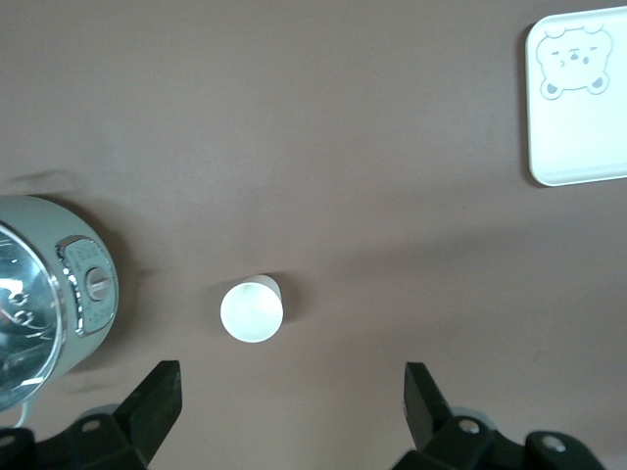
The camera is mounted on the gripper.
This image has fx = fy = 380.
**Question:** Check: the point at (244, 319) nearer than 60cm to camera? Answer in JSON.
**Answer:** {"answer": true}

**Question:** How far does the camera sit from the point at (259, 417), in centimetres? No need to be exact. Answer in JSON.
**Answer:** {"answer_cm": 58}

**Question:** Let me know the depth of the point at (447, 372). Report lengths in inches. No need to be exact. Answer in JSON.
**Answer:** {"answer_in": 23}

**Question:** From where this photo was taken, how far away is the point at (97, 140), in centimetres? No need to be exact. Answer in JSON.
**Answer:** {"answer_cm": 51}

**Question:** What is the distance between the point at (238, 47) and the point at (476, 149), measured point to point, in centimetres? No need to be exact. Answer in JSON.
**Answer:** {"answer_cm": 35}

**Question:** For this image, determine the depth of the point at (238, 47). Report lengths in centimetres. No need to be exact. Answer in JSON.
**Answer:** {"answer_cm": 50}

